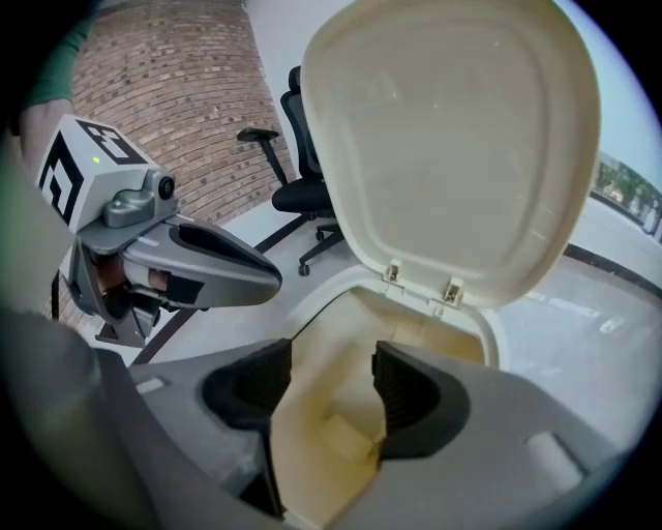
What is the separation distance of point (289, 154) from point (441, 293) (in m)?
1.57

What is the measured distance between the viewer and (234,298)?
0.10 meters

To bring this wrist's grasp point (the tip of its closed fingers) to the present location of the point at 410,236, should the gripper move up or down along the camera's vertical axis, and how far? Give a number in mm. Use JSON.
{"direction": "up", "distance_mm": 82}

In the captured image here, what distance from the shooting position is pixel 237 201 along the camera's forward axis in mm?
975

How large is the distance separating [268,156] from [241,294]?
0.76 meters

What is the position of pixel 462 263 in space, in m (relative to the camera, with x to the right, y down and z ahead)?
(0.118, -0.002, 0.118)

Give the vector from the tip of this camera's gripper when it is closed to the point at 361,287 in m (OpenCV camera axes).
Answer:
(0.043, -0.026, 0.087)

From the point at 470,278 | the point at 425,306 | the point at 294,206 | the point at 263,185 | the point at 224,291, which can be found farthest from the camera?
the point at 263,185

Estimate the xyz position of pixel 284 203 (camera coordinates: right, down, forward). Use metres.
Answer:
(-0.177, -0.228, 0.531)

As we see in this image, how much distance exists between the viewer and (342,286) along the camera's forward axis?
0.19 m

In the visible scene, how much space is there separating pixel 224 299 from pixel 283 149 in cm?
152.9

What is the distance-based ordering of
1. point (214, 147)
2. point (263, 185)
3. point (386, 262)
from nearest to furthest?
1. point (386, 262)
2. point (214, 147)
3. point (263, 185)

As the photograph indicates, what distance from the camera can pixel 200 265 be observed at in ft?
0.26

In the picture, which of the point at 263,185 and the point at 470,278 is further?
the point at 263,185

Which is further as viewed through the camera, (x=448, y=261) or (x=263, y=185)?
(x=263, y=185)

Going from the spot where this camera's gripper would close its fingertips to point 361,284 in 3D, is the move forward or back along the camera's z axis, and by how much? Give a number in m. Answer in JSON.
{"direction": "forward", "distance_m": 0.084}

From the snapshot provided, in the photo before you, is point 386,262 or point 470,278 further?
point 386,262

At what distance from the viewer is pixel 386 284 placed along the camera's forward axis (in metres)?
0.18

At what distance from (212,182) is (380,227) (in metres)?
1.17

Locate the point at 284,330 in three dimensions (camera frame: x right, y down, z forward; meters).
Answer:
(-0.052, 0.070, 0.156)

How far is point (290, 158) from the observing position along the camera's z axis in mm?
1231

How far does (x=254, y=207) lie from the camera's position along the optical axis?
1097 mm

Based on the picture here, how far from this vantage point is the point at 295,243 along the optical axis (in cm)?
120.6

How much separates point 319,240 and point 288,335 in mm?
999

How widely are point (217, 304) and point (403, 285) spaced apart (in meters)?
0.18

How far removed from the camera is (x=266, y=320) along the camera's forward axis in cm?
71.3

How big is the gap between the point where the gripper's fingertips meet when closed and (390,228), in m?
0.12
